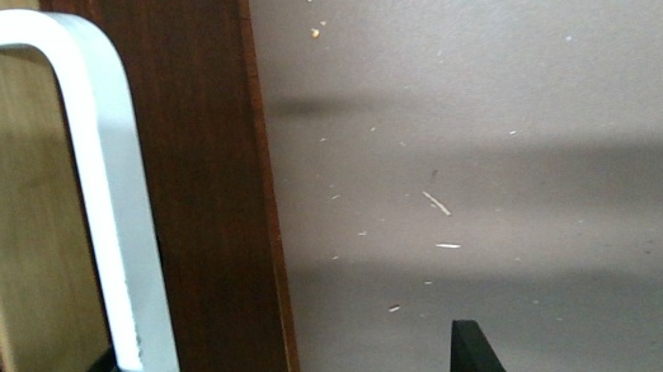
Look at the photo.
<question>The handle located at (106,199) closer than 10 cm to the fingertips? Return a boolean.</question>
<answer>true</answer>
